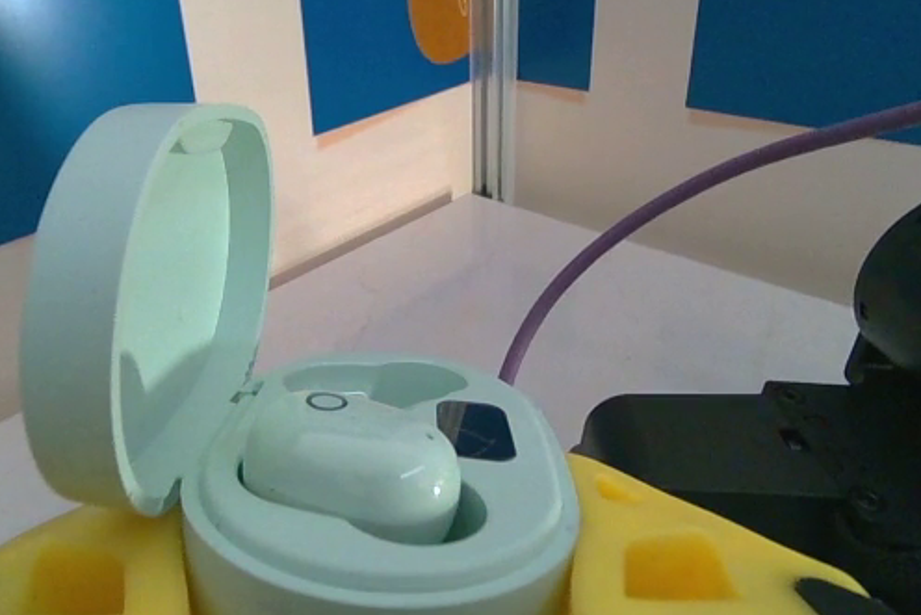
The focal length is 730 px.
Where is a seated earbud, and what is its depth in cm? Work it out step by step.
Pixel: (348, 457)
Opposite edges: (253, 427), (460, 495)
Size in the image = sqrt((460 - 253)^2 + (495 - 427)^2) = 218 px
Actual size ≈ 2.0 cm
Distance = focal length * actual size / size in the image = 730 * 2.0 / 218 = 6.7 cm
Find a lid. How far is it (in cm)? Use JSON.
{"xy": [155, 231], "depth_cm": 8.2}
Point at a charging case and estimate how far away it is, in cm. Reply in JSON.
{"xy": [142, 398], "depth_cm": 8.0}
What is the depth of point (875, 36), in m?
0.610
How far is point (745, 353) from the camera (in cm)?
57.5
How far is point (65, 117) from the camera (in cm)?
55.1
